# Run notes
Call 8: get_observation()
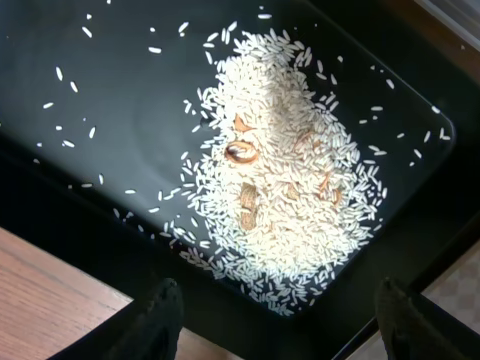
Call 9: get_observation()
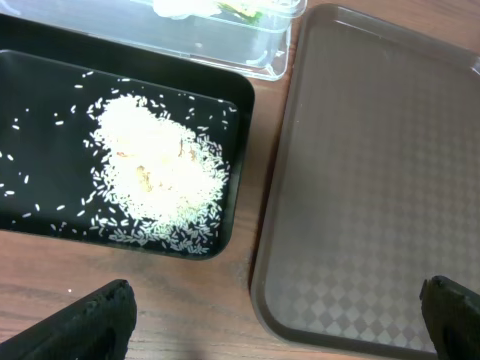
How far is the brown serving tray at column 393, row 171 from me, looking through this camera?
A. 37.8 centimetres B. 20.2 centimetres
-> A
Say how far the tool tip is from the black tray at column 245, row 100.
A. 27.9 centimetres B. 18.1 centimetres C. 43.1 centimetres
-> A
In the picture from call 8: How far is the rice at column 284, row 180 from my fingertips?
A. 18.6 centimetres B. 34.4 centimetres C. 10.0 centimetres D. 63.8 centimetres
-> C
